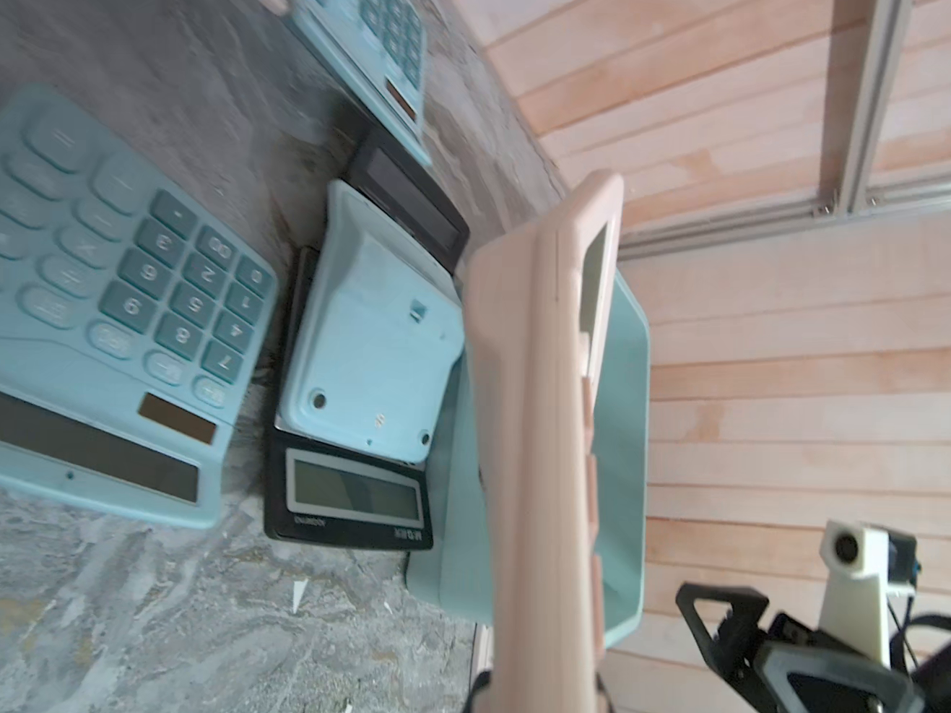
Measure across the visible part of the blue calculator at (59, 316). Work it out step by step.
Physical size ≈ 14.4 cm
Endpoints: (15, 489), (108, 131)
Apparent size = √((108 - 15)² + (489 - 131)²) = 370 px
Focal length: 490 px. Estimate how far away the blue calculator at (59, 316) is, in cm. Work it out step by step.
Depth = focal length × physical size / apparent size = 490 × 14.4 / 370 = 19.1 cm
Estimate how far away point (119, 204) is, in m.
0.204
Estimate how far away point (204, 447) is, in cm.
22.4
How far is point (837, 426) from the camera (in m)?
0.702
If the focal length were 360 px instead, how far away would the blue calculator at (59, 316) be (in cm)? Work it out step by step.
Depth = focal length × physical size / apparent size = 360 × 14.4 / 370 = 14.0 cm
